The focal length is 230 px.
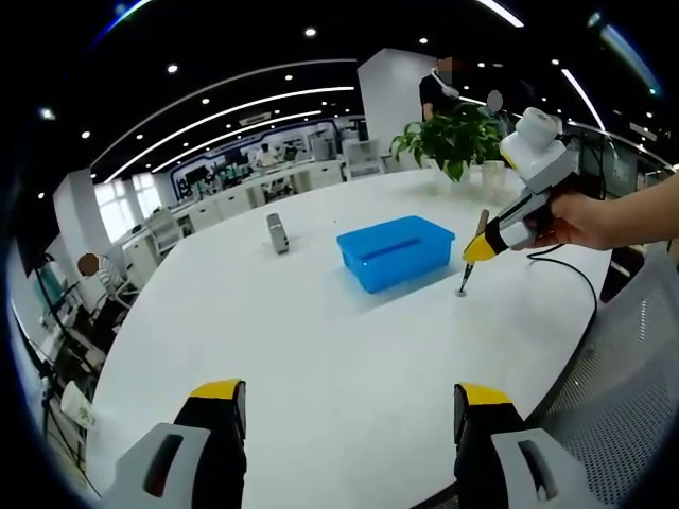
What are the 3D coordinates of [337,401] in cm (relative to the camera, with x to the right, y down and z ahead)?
(-1.4, 12.3, 19.4)

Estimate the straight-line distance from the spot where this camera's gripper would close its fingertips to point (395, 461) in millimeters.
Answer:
102

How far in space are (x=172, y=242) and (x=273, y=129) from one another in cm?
372.5

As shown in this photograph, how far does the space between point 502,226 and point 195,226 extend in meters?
2.88

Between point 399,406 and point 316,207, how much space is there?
0.71 meters

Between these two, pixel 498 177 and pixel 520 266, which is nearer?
pixel 520 266

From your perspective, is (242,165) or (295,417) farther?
(242,165)

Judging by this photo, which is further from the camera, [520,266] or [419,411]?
[520,266]

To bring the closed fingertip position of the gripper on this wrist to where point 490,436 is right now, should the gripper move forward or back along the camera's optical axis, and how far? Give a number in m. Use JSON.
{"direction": "back", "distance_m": 0.063}

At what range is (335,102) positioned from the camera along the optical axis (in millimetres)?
4118

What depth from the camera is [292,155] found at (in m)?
4.59

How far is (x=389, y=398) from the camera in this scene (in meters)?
0.19

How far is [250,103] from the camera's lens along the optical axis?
319.4 cm

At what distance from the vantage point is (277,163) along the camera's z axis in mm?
4562

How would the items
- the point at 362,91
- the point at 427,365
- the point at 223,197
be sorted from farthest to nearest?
1. the point at 362,91
2. the point at 223,197
3. the point at 427,365

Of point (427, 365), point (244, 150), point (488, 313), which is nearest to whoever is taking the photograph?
point (427, 365)

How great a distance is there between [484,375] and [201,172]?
588.1cm

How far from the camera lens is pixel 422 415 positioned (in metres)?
0.17

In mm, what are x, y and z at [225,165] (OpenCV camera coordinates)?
(-3033, -2627, 4258)

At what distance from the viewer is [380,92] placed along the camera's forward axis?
252.5 cm

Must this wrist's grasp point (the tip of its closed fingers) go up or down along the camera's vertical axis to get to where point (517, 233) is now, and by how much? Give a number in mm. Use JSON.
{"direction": "up", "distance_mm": 101}

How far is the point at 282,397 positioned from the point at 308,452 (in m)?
0.07

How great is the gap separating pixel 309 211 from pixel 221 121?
5408mm

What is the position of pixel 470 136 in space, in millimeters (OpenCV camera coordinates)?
(364, -429, 519)

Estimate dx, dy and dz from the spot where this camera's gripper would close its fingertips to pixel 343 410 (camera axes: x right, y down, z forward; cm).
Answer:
(-1.2, 6.9, 6.8)

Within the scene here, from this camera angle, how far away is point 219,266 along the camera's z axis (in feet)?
1.64

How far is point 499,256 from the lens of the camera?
0.35m
